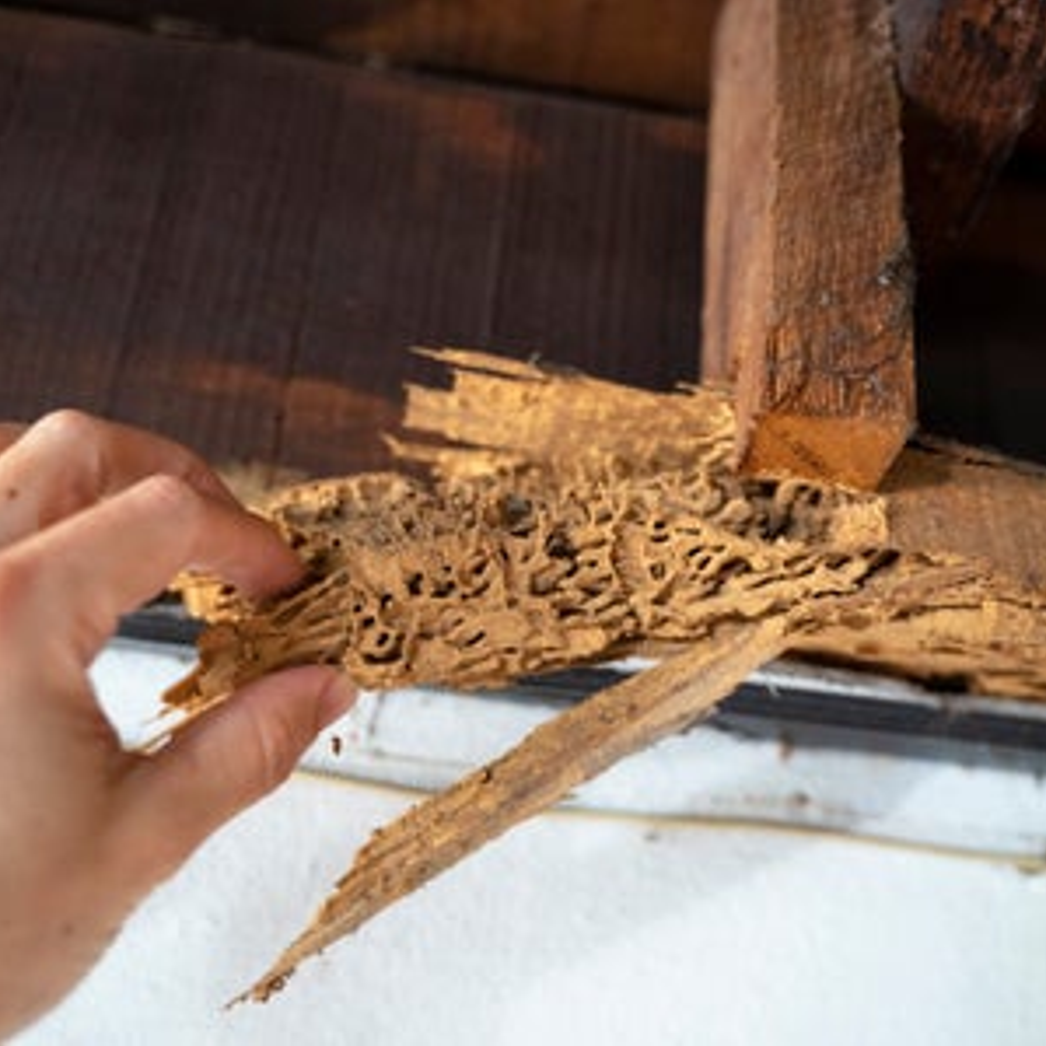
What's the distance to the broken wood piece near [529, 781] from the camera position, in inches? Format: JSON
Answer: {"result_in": 18.3}
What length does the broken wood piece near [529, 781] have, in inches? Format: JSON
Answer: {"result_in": 5.7}
